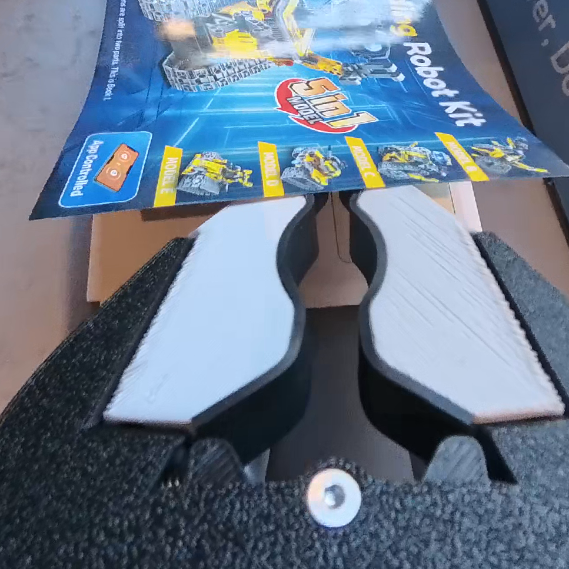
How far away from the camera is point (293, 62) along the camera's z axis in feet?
0.500

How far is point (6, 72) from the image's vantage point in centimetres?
15.5

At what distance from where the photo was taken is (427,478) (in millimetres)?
62

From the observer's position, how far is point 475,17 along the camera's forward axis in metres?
0.193

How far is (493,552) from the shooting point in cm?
5.1

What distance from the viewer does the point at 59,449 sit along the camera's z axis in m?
0.068

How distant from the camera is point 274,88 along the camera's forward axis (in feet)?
0.464

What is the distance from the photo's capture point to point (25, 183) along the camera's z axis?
0.151 metres
